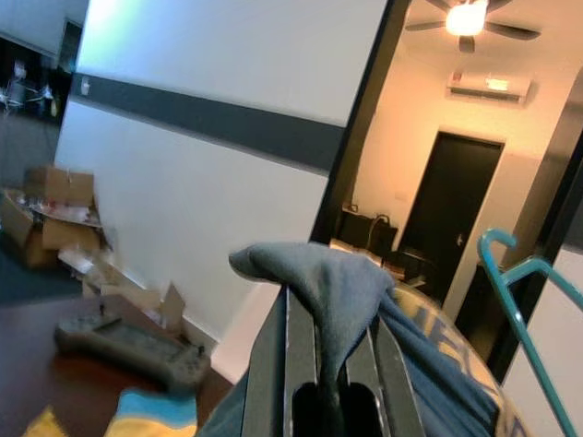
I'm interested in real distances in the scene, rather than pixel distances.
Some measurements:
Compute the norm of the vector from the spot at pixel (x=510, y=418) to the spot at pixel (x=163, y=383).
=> Estimated: 0.46 m.
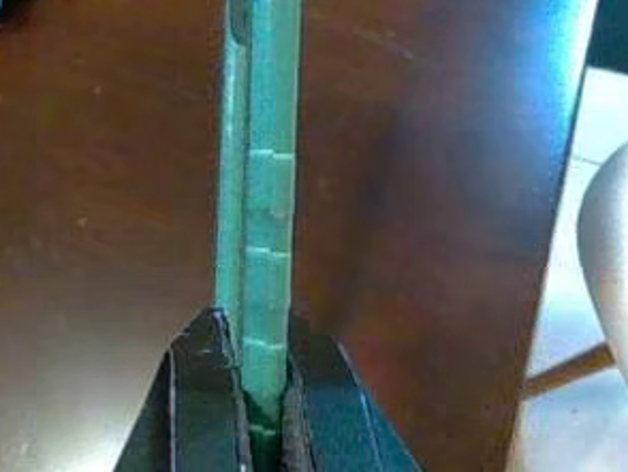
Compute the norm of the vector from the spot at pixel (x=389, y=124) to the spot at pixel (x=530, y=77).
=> Estimated: 0.05 m.
